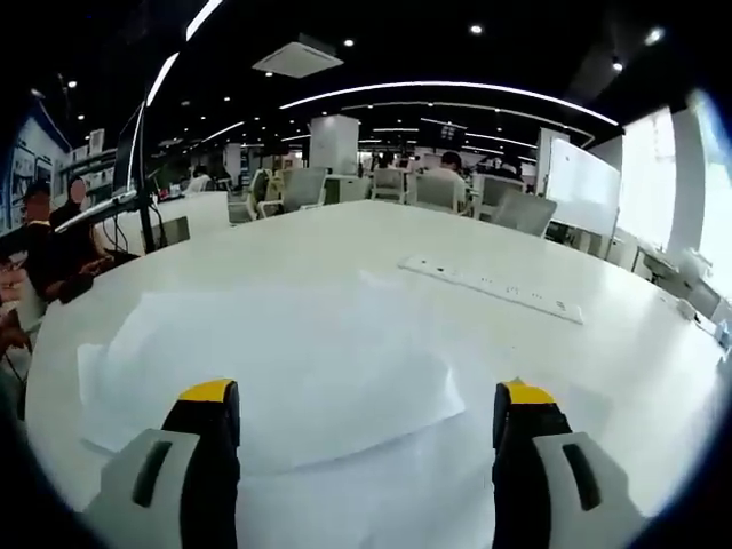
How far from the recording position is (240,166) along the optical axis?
453.1cm

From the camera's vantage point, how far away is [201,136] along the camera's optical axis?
415.0cm

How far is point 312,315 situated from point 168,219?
6.040ft

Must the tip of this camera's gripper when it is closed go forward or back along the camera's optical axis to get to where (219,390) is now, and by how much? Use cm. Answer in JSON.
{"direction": "back", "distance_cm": 4.8}

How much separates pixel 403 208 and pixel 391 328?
0.70 m

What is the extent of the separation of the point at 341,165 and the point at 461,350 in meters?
6.63

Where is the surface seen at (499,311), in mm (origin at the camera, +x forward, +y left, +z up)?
(250, -156, -40)

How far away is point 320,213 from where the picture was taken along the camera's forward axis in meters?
0.69

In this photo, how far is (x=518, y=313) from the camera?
246 millimetres

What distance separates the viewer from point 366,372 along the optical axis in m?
0.17

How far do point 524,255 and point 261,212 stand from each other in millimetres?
2153

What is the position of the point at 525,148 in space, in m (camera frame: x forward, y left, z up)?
(4.251, -3.847, 3.139)

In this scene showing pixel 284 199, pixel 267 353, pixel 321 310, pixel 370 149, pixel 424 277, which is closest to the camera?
pixel 267 353

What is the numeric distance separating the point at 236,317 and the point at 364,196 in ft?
11.85

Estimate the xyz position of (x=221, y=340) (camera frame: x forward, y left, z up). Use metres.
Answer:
(0.178, 0.127, -0.055)

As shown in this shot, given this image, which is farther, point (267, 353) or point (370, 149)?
point (370, 149)

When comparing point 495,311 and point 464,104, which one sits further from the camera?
point 464,104

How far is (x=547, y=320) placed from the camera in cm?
23.2

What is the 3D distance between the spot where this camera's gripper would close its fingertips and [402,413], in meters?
0.03

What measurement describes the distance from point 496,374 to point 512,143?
6374 millimetres

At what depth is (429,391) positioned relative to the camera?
14.8 centimetres

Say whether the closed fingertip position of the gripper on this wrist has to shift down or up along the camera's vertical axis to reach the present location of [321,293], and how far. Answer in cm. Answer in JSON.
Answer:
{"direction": "up", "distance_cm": 3.8}

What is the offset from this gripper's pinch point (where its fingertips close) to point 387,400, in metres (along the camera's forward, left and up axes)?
(0.013, -0.002, -0.025)

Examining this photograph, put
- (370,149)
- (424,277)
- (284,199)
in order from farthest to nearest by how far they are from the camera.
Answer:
(370,149) > (284,199) > (424,277)

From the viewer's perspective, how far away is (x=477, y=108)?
3.79 m

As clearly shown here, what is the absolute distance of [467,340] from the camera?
8.05 inches

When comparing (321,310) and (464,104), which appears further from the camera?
(464,104)
